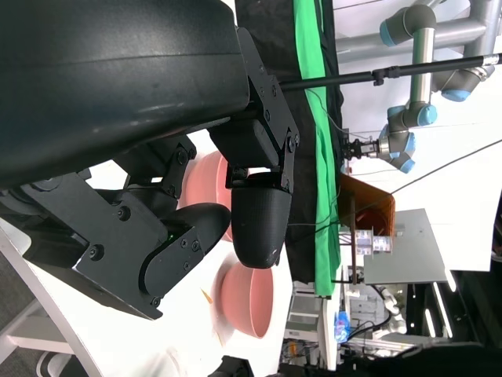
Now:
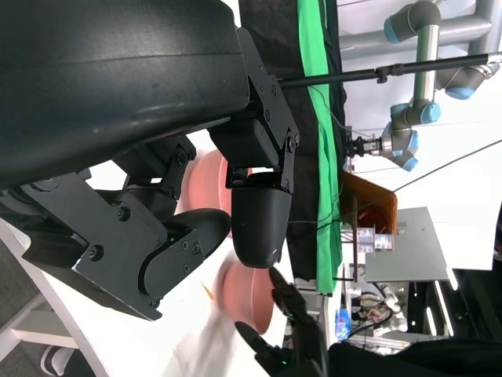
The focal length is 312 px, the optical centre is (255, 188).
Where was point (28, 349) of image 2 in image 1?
[24, 355]
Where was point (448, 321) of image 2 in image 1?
[447, 323]
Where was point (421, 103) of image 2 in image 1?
[418, 105]
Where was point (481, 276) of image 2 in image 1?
[480, 277]
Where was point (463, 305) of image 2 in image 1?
[462, 306]
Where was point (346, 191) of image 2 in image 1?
[344, 193]
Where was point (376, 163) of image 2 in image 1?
[374, 165]
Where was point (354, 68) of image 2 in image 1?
[350, 71]
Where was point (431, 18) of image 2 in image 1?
[426, 21]
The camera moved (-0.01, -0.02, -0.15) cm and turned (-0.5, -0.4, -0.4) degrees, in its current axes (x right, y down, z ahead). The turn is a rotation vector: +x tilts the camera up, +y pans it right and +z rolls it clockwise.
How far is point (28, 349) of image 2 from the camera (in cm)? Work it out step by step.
In image 1: (24, 355)
Lens distortion: small
With the camera's turn undone = (24, 355) rotated by (0.5, 0.4, 0.4) degrees = (27, 349)
Parallax in x = 27 - 28 = -1 px, too small to triangulate
Depth by eye ≈ 87.0 cm
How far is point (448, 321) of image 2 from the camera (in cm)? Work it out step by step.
In image 1: (447, 323)
Lens distortion: small
With the camera's turn undone = (447, 323) rotated by (0.5, 0.4, 0.4) degrees = (448, 322)
Parallax in y = 322 - 321 = 1 px, too small to triangulate
Depth by eye ≈ 412.2 cm
